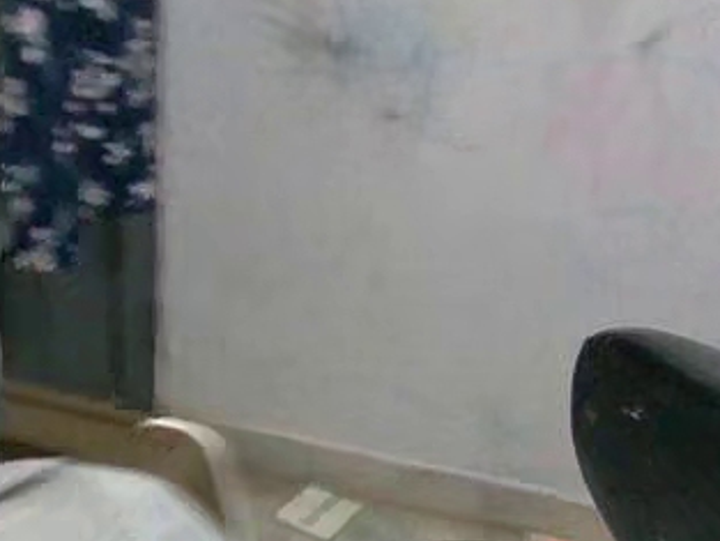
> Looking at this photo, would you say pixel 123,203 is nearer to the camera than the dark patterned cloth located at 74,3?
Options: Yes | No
No
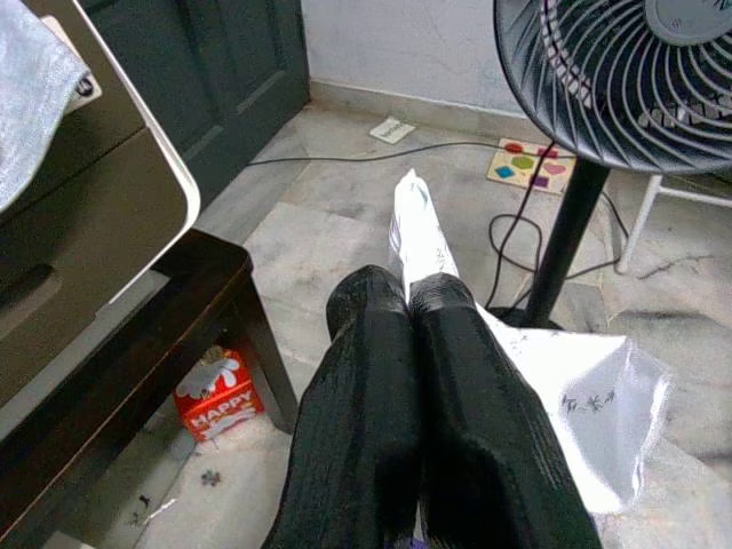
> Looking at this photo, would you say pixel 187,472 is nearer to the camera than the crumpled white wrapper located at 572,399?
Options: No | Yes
No
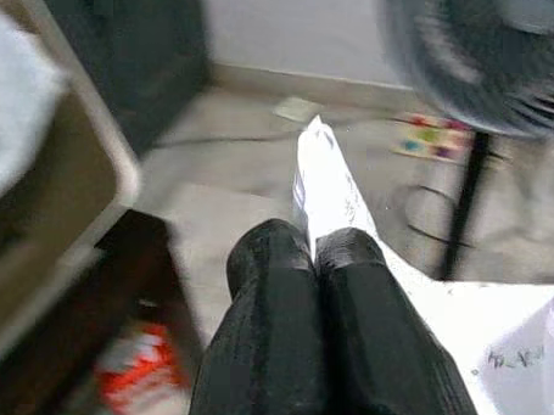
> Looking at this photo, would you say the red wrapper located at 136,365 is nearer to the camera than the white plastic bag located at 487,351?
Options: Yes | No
No
